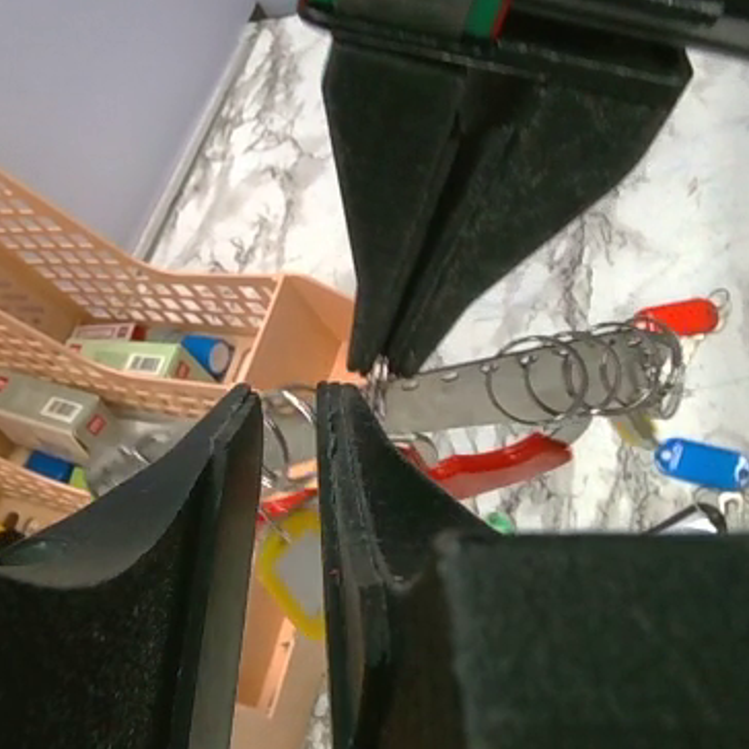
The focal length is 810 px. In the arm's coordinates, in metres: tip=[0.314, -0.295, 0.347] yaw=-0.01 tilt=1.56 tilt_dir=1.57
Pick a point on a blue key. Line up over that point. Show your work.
Blue key: at (694, 464)
Going straight down, the gripper lands at: (628, 731)
Gap right in the picture ≈ 0.064 m
Gap up in the picture ≈ 0.119 m
Picture right, in the arm's axes = (cos(yaw), sin(yaw)) = (cos(-0.01), sin(-0.01)) = (1.000, -0.010)
Picture up, in the arm's axes = (-sin(yaw), cos(yaw)) = (0.010, 1.000)
Move = gap right · picture right + gap up · picture up = 0.064 · (1.000, -0.010) + 0.119 · (0.010, 1.000) = (0.065, 0.118) m
New position = tip + move = (0.314, -0.295) + (0.065, 0.118) = (0.379, -0.177) m
Length of the move = √(0.065² + 0.118²) = 0.135 m
Lined up already (within 0.02 m)? 0.135 ≥ 0.02, so no
